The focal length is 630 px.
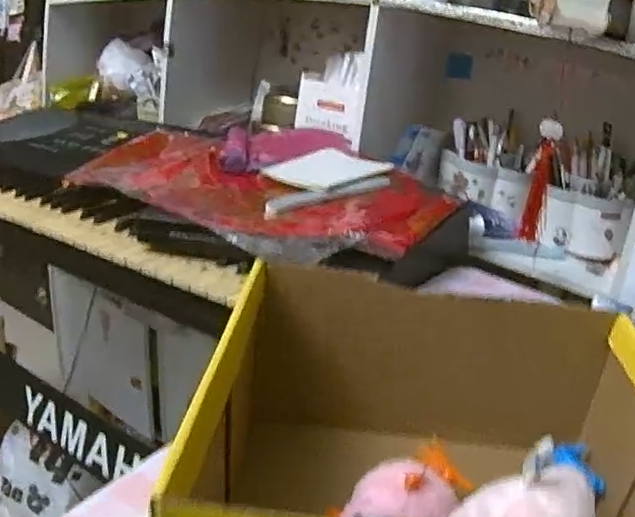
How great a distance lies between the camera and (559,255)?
818mm

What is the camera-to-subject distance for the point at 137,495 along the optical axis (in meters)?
0.341

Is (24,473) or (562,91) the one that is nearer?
(562,91)

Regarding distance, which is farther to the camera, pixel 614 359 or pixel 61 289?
pixel 61 289

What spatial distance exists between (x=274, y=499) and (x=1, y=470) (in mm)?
1108

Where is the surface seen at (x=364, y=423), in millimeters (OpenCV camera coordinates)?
(31, 112, 415)

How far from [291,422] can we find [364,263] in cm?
22.3

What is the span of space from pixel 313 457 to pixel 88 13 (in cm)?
117.9

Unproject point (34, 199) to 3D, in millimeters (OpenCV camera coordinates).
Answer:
(-385, -94, 801)

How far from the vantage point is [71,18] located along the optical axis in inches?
47.52

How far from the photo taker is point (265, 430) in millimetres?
409

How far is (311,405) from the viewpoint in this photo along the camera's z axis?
1.356 ft

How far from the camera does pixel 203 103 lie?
44.20 inches

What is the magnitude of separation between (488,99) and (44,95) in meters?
0.892

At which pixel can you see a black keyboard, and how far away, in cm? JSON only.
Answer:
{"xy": [72, 196], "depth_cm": 79.5}

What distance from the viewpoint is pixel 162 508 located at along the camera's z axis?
0.611ft

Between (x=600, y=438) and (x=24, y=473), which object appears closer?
(x=600, y=438)

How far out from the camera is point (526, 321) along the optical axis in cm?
37.9
